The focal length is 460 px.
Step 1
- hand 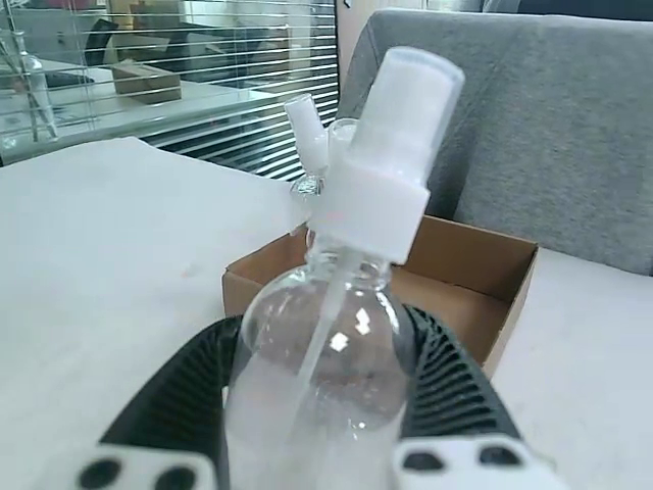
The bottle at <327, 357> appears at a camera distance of 10 cm.
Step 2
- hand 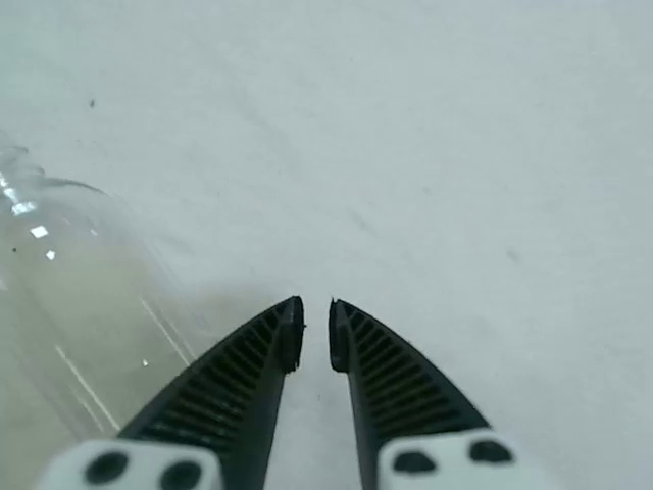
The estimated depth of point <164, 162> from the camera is 15 cm.
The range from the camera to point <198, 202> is 15 cm.
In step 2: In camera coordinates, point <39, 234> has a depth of 14 cm.
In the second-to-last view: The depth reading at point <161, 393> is 9 cm.
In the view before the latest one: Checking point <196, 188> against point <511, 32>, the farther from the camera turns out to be point <196, 188>.
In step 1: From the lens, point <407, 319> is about 11 cm away.
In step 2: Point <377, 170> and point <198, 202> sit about 6 cm from each other.
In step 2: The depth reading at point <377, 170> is 16 cm.
